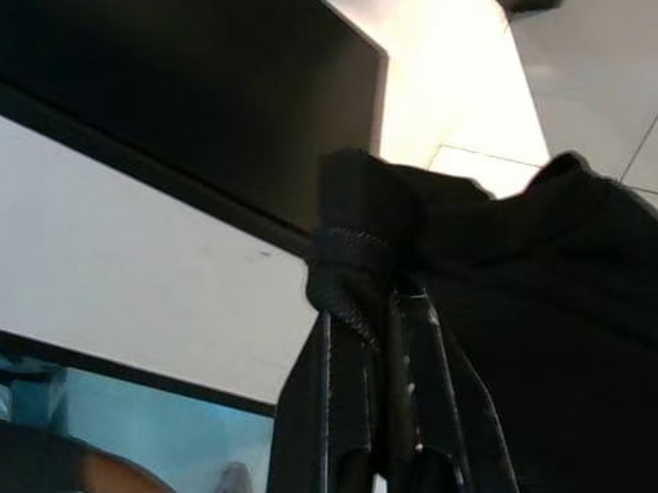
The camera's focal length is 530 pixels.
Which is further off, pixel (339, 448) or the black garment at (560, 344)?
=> black garment at (560, 344)
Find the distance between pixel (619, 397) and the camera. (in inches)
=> 4.1
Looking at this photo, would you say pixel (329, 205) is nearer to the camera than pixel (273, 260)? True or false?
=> True.
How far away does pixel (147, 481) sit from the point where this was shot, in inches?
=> 48.8
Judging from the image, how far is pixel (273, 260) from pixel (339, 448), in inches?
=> 38.8
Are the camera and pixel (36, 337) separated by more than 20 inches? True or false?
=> True.
